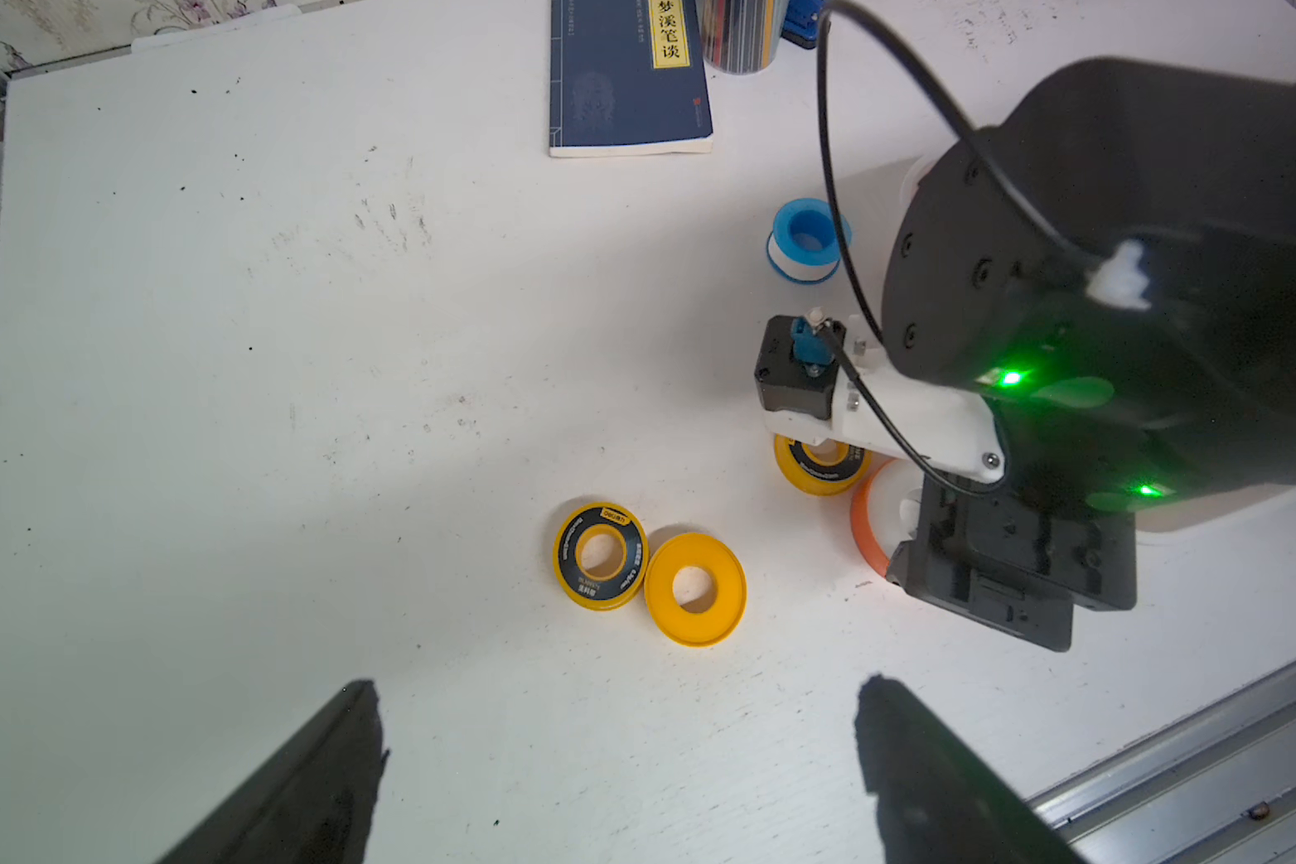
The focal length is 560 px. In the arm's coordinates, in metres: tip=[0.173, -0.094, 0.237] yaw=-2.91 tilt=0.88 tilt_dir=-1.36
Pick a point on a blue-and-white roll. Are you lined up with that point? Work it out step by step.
Blue-and-white roll: at (805, 253)
Spot straight below the gripper: (630, 671)
Error right in the image ~ 0.118 m
Error up in the image ~ 0.244 m
Image right, in the arm's axes = (cos(yaw), sin(yaw)) = (cos(-2.91), sin(-2.91)) = (-0.973, -0.230)
Image up, in the arm's axes = (-sin(yaw), cos(yaw)) = (0.230, -0.973)
Move = error right * image right + error up * image up = 0.118 * (-0.973, -0.230) + 0.244 * (0.230, -0.973) = (-0.059, -0.265) m
New position = tip + move = (0.173, -0.094) + (-0.059, -0.265) = (0.114, -0.359) m
Length of the move = sqrt((-0.059)**2 + (-0.265)**2) = 0.271 m
Lined up (within 0.02 m)? 0.271 >= 0.02, so no
